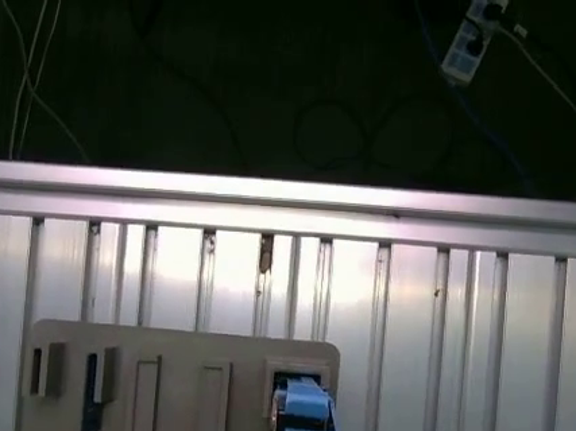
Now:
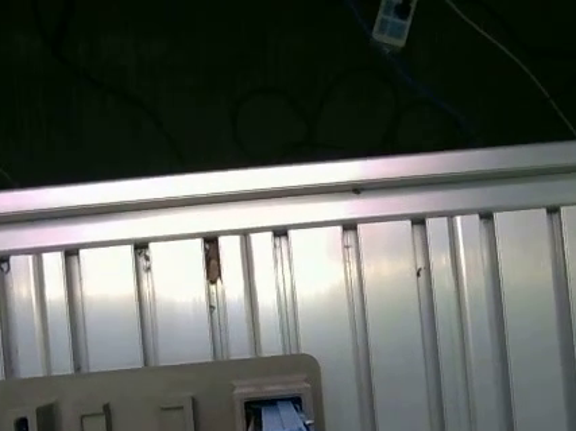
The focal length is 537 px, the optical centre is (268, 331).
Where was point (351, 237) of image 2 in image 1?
[384, 254]
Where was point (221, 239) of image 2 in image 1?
[277, 237]
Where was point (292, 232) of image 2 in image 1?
[336, 241]
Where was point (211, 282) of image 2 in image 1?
[261, 271]
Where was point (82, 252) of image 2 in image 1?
[161, 228]
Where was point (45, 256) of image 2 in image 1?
[129, 227]
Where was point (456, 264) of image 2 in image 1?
[470, 291]
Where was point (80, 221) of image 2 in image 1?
[162, 202]
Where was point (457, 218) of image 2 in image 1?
[478, 253]
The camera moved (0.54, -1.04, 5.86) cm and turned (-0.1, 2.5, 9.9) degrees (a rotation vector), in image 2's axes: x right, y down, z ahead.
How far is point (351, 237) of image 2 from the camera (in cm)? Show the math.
Match in image 1: (384, 254)
Lens distortion: small
Corrected for the turn = (384, 254) rotated by (0.1, -2.5, -9.9) degrees = (345, 237)
Disparity in x = 345 - 351 = -6 px, too small to triangulate
Estimated depth ≈ 31.1 cm
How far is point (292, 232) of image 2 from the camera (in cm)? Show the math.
Match in image 1: (336, 241)
Lens distortion: small
Corrected for the turn = (336, 241) rotated by (0.1, -2.5, -9.9) degrees = (296, 232)
Disparity in x = 296 - 292 = 4 px, too small to triangulate
Estimated depth ≈ 30.6 cm
